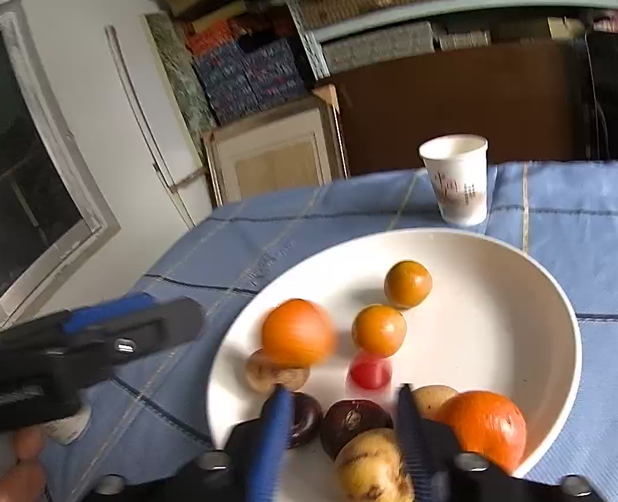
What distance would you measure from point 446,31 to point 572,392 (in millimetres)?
1238

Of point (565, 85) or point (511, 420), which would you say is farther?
point (565, 85)

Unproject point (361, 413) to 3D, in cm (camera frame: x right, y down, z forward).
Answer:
(2.9, 9.2, 18.7)

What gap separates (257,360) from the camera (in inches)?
9.39

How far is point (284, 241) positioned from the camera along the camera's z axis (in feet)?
1.57

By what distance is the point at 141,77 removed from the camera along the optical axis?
1296mm

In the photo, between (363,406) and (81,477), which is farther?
(81,477)

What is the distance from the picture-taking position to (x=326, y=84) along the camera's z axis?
1.22 m

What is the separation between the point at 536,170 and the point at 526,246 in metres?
0.17

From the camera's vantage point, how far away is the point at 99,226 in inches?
50.82

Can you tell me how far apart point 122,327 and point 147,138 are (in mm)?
1487

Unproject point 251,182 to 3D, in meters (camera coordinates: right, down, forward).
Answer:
(-0.244, -0.291, 1.479)

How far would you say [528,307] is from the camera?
0.21 m

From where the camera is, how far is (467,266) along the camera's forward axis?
27.7 centimetres

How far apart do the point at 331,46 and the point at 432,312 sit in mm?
1210

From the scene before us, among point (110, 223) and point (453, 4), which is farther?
point (110, 223)

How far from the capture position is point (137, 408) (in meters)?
0.30
